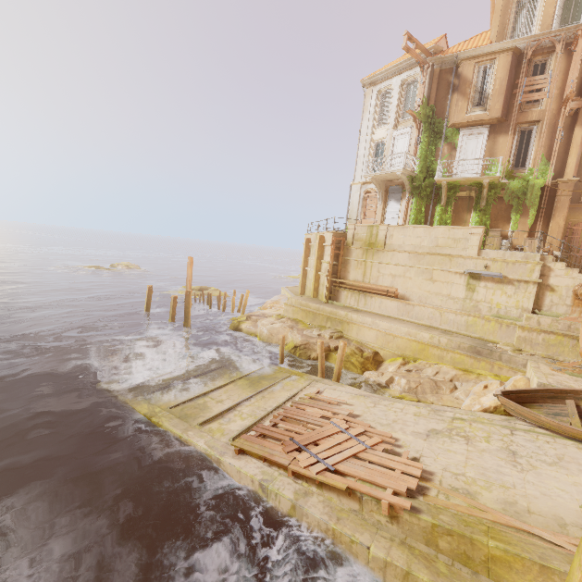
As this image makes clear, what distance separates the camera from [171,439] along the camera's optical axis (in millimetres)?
10052

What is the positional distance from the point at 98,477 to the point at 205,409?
372cm

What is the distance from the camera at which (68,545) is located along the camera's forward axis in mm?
6950

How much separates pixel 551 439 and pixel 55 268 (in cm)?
6051

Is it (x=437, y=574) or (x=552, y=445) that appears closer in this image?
(x=437, y=574)

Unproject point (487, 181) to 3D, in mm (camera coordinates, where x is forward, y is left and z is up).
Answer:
(18126, -12036, 6684)

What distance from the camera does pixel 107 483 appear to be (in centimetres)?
880

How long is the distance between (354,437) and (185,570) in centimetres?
526

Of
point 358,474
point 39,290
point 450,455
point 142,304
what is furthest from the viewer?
point 39,290

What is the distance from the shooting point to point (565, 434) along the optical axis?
884 cm

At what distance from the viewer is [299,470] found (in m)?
7.80

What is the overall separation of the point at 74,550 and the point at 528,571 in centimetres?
951

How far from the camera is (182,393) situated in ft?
41.6

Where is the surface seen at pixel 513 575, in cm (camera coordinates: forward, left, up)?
(554, -417, -533)

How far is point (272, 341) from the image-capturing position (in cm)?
1972

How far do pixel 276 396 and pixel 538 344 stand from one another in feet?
39.0

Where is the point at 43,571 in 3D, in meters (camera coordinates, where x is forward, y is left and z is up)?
(6.37, 5.32, -6.02)

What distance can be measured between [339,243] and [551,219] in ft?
41.6

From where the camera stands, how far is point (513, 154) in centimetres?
1878

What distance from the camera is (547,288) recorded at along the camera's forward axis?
1369cm

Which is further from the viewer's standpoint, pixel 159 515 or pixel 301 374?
pixel 301 374

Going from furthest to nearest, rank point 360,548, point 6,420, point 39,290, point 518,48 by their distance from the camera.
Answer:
point 39,290 > point 518,48 > point 6,420 > point 360,548

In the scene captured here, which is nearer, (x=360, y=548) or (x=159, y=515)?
(x=360, y=548)
